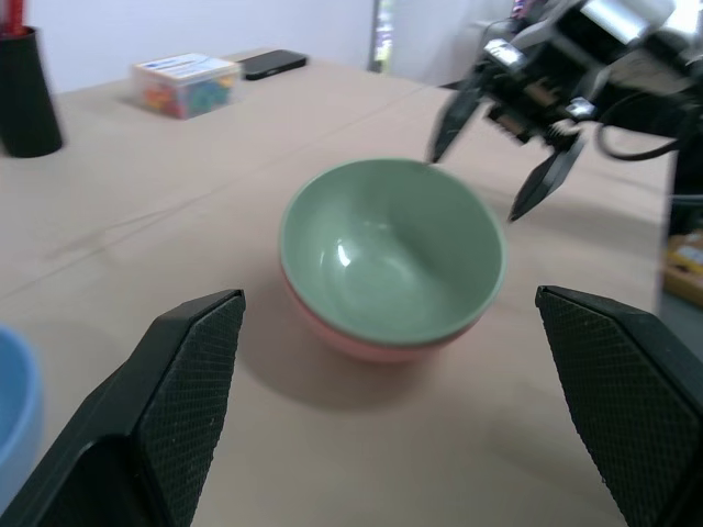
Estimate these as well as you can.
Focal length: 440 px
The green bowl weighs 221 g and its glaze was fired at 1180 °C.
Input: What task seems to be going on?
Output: Stacking or unstacking bowls
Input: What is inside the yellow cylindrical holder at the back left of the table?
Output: The holder is black, with something red in it
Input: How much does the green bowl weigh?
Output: 221 g
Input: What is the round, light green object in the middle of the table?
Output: A bowl
Input: What's the depth of the pink bowl at (378,349) in this frame in inches? Leave out the unit.
Output: 9.4
